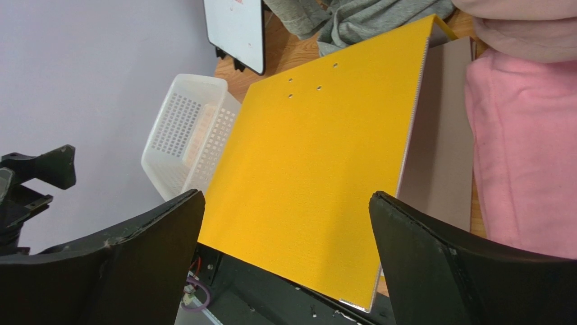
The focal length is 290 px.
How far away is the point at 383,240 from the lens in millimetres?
125

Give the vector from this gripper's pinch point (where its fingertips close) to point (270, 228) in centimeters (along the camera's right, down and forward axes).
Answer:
(-1.5, 5.4, 16.4)

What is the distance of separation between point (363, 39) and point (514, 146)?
0.23 m

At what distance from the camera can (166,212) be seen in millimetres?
109

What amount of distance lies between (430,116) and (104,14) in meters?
0.83

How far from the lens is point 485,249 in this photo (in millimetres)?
71

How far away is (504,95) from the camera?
0.27 metres

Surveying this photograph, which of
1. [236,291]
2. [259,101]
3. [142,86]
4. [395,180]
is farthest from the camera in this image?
[142,86]

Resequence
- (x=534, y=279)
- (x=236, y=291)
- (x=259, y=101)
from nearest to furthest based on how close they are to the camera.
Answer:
(x=534, y=279) < (x=259, y=101) < (x=236, y=291)

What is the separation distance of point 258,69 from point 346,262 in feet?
1.58

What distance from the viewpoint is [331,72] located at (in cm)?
36.4

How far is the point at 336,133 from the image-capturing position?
307 millimetres

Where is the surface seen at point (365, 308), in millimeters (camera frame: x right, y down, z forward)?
(57, 103, 203)

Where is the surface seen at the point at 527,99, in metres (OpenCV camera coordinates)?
(0.226, -0.057, 0.267)

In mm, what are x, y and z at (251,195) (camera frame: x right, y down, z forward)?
(-42, 43, 366)

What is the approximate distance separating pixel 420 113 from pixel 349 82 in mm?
95

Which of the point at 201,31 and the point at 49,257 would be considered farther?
the point at 201,31

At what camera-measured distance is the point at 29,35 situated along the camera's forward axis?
2.171 feet

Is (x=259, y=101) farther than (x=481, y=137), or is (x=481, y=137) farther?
(x=259, y=101)

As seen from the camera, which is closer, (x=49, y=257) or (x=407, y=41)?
(x=49, y=257)

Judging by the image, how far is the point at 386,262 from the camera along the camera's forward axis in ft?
0.40

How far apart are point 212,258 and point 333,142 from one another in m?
0.39

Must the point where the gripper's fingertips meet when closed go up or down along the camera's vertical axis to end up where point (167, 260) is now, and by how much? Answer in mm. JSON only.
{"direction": "down", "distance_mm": 20}

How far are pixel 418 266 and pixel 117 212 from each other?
2.912 ft

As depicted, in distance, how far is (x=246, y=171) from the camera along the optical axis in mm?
401

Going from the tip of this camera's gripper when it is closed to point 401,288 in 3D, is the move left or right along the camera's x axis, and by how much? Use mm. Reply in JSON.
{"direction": "right", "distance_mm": 44}

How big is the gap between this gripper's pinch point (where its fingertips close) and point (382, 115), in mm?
166
